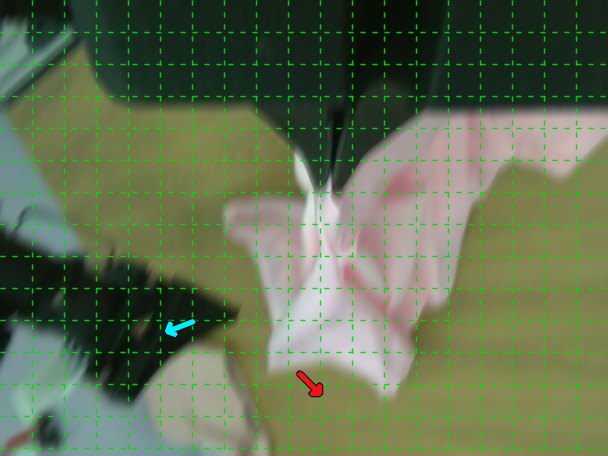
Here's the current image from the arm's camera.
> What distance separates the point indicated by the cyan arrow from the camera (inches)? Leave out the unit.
13
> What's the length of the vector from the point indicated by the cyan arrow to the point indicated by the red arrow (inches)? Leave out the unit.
12
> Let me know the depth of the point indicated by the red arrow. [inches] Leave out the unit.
22
